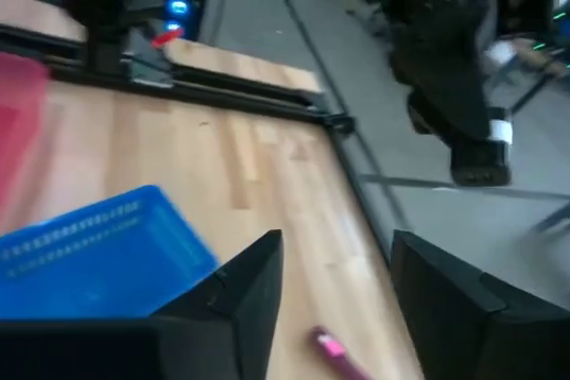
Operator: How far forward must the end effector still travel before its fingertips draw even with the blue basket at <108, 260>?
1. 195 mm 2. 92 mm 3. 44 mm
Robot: 1.
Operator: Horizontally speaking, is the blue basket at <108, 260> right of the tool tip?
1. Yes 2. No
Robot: 2.
